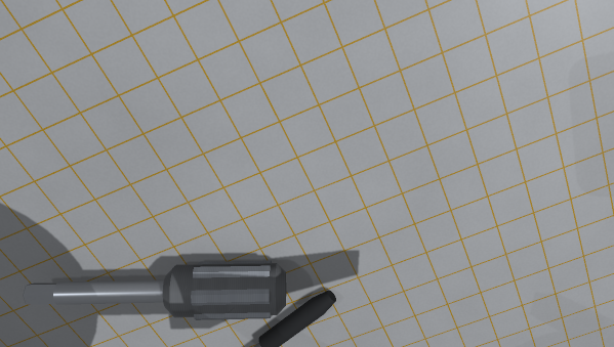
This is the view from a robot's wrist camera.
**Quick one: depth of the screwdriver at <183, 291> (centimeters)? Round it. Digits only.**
17

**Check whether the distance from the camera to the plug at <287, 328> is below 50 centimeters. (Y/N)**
Y

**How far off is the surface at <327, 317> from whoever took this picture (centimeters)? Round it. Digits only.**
20

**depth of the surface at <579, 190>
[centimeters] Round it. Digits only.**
17

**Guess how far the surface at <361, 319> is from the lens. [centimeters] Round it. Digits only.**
20

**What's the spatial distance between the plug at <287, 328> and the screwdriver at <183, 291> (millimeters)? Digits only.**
43

